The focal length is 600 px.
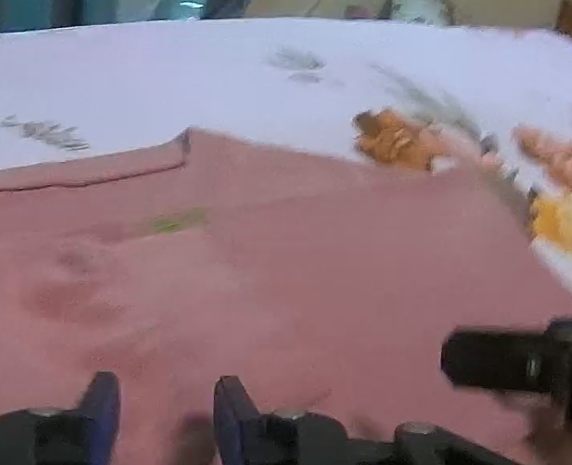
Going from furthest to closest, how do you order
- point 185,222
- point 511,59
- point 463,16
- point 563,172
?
1. point 463,16
2. point 511,59
3. point 563,172
4. point 185,222

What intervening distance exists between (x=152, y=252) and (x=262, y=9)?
130.6cm

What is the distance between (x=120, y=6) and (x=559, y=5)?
1.577 metres

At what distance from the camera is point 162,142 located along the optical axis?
343mm

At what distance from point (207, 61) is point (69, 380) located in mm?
325

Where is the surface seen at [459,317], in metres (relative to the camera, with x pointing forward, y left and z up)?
(0.275, -0.084, -0.039)

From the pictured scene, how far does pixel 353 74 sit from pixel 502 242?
0.712ft

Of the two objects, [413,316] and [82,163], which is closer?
[413,316]

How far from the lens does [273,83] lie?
44.3cm

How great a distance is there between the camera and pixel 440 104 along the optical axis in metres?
0.501

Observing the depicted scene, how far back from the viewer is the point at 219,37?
19.33 inches

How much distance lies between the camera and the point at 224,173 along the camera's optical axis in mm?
322

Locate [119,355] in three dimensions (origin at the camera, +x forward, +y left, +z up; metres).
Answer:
(0.199, 0.057, -0.043)

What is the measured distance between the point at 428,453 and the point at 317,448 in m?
0.019

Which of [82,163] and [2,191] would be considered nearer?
[2,191]

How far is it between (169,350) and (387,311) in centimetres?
10.4

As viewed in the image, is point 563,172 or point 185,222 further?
point 563,172

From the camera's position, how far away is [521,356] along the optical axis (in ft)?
0.464

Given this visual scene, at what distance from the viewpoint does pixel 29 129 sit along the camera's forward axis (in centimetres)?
32.8

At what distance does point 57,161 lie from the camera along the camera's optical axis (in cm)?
29.9

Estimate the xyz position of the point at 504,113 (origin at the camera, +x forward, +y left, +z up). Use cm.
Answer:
(52.8, -20.9, 11.0)

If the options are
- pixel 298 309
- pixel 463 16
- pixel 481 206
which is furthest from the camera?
pixel 463 16

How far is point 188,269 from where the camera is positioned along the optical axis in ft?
0.818
